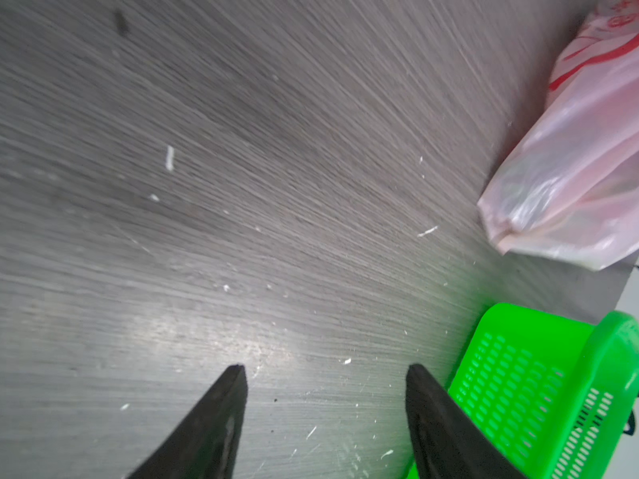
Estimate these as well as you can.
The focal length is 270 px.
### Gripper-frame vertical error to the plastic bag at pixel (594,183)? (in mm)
up: 20 millimeters

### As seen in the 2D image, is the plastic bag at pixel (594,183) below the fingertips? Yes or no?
no

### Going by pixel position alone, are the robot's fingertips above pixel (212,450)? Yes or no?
yes

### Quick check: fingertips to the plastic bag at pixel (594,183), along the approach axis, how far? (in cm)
15.5 centimeters

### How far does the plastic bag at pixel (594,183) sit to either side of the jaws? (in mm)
right: 231 millimeters

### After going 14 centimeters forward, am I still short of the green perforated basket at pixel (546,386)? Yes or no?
no

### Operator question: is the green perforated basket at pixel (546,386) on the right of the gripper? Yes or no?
yes

